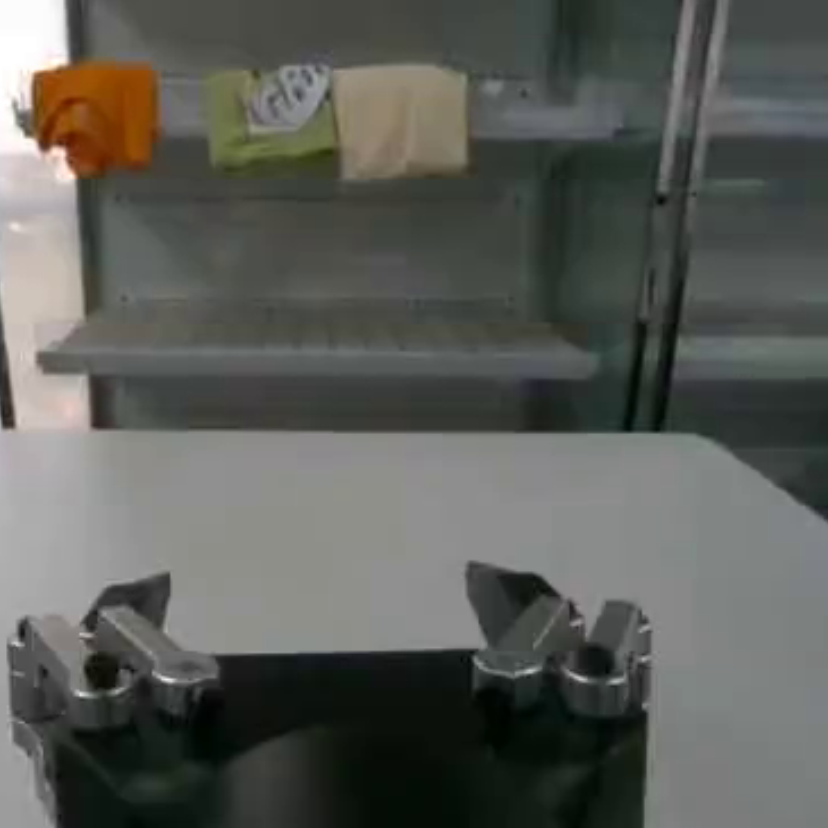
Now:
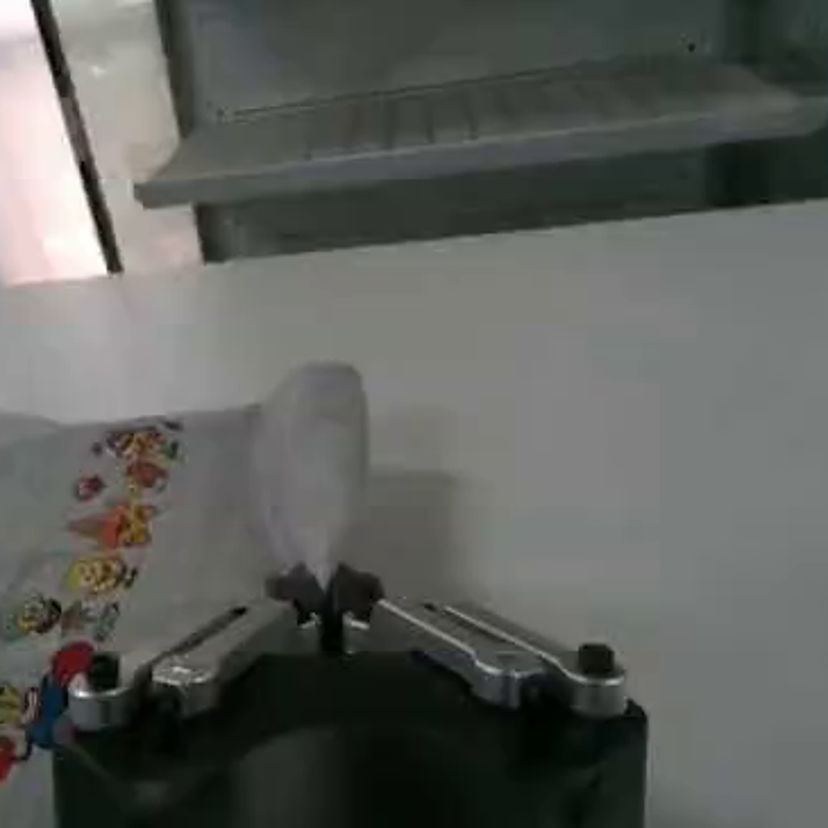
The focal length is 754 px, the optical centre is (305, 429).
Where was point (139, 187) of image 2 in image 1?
[41, 354]
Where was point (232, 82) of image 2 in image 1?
[138, 276]
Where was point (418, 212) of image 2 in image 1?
[288, 402]
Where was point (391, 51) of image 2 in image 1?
[275, 270]
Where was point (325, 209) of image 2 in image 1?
[207, 391]
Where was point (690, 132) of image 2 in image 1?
[497, 367]
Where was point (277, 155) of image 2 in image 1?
[167, 343]
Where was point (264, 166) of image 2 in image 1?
[154, 351]
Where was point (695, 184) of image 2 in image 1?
[515, 405]
